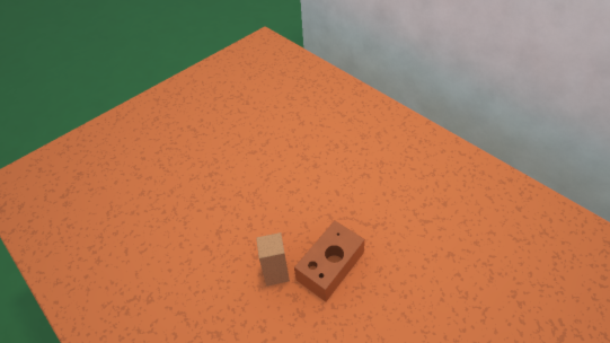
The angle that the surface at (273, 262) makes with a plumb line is 0°.
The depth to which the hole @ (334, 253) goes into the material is 32 millimetres.
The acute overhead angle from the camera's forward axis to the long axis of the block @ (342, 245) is 43°.
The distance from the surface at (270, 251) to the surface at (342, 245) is 114 millimetres.
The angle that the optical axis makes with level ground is 51°.
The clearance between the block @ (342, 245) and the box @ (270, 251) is 10 millimetres.
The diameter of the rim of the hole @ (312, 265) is 14 millimetres.
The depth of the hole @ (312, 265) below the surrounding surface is 15 millimetres.
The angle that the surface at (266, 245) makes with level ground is 0°.
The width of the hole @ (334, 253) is 28 millimetres.
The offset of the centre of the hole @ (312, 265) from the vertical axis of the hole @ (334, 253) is 36 millimetres.
